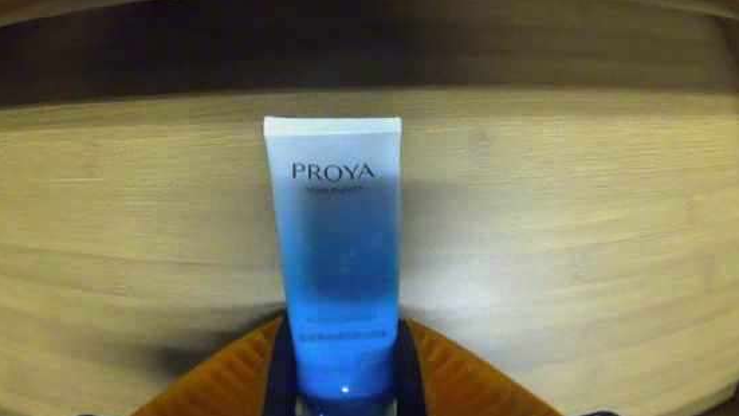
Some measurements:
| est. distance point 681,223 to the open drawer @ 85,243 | 28.2 centimetres |
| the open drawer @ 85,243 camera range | 16.9 centimetres |
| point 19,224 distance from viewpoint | 16.7 centimetres |
